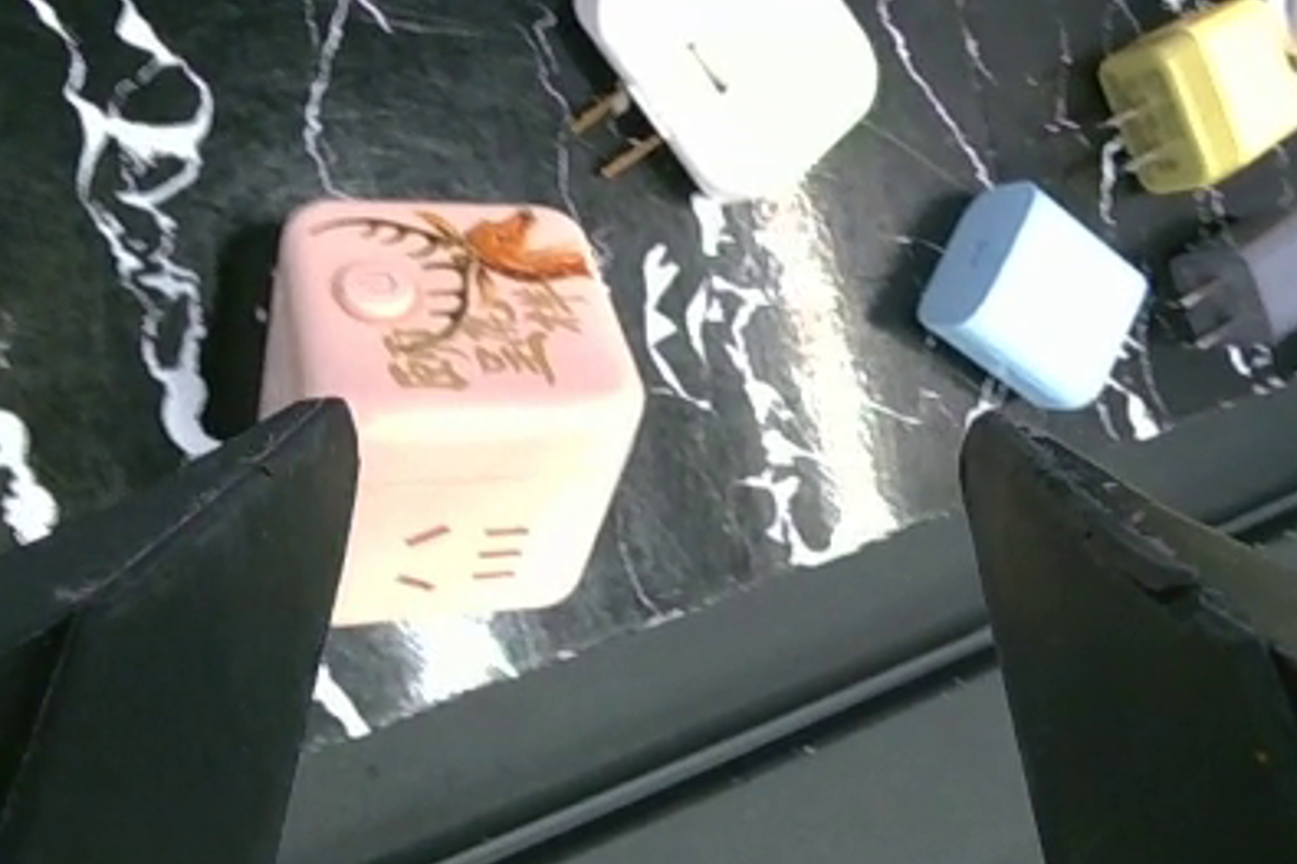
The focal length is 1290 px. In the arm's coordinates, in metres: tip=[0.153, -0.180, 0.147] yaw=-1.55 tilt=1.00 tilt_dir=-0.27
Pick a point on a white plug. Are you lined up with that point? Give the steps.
White plug: at (720, 21)
Where the gripper would land, going straight down: (504, 424)
Offset right in the picture: about 0.064 m
Offset up in the picture: about 0.088 m
Picture right, in the arm's axes = (cos(yaw), sin(yaw)) = (cos(-1.55), sin(-1.55)) = (0.021, -1.000)
Picture up, in the arm's axes = (-sin(yaw), cos(yaw)) = (1.000, 0.021)
Move = offset right * picture right + offset up * picture up = 0.064 * (0.021, -1.000) + 0.088 * (1.000, 0.021) = (0.089, -0.062) m
Target = tip + move = (0.153, -0.180) + (0.089, -0.062) = (0.242, -0.242) m
Length of the move = sqrt(0.089^2 + (-0.062)^2) = 0.108 m
Lined up (within 0.02 m)? 0.108 >= 0.02, so no
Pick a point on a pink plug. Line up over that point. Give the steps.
Pink plug: at (458, 320)
Where the gripper would land, going straight down: (504, 424)
Offset right in the picture: about -0.006 m
Offset up in the picture: about 0.017 m
Picture right, in the arm's axes = (cos(yaw), sin(yaw)) = (cos(-1.55), sin(-1.55)) = (0.021, -1.000)
Picture up, in the arm's axes = (-sin(yaw), cos(yaw)) = (1.000, 0.021)
Move = offset right * picture right + offset up * picture up = -0.006 * (0.021, -1.000) + 0.017 * (1.000, 0.021) = (0.017, 0.006) m
Target = tip + move = (0.153, -0.180) + (0.017, 0.006) = (0.170, -0.174) m
Length of the move = sqrt(0.017^2 + 0.006^2) = 0.018 m
Lined up before the move (within 0.02 m)? 0.018 < 0.02, so yes
